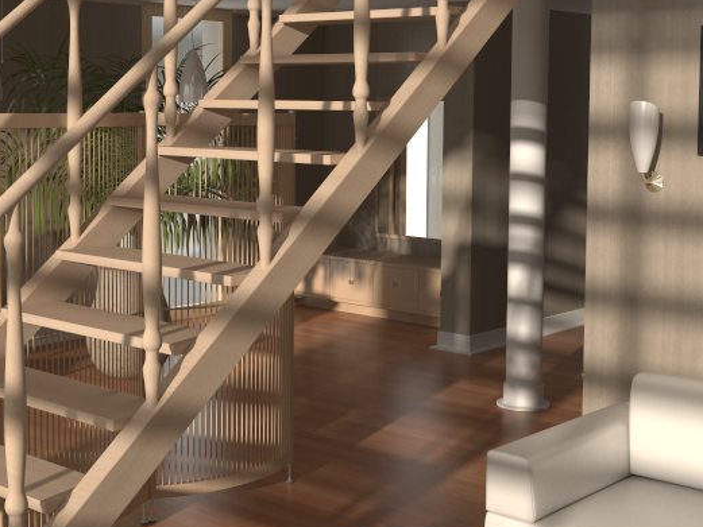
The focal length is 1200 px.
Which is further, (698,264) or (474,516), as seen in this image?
(474,516)

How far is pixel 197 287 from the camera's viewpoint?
9391mm

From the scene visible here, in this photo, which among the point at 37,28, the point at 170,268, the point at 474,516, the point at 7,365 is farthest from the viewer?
the point at 37,28

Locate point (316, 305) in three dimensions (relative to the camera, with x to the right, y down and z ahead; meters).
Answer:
(-0.29, 0.34, 9.87)

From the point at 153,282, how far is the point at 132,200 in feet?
3.14

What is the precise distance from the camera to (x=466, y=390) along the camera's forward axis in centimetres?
711

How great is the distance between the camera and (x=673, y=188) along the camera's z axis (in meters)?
4.57

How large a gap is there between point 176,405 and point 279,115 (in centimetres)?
201

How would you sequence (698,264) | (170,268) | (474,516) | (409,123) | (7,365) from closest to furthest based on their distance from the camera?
(7,365)
(170,268)
(409,123)
(698,264)
(474,516)

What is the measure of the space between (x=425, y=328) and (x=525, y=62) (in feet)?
9.98

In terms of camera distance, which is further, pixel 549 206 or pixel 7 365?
pixel 549 206

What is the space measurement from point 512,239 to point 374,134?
2.92 metres

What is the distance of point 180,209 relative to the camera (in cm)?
393

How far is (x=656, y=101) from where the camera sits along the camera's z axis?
4.58 m

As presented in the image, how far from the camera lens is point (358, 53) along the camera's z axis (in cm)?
374

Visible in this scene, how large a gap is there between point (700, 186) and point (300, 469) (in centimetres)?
227

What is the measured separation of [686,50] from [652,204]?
0.61 meters

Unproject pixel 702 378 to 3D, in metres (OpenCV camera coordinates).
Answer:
(1.34, 0.44, 4.58)

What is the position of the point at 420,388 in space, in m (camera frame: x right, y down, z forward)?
(0.41, 0.74, 7.13)

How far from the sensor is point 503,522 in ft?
12.8

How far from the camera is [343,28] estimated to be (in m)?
10.0

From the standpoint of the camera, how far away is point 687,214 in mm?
4545

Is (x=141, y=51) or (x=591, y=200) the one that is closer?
(x=591, y=200)
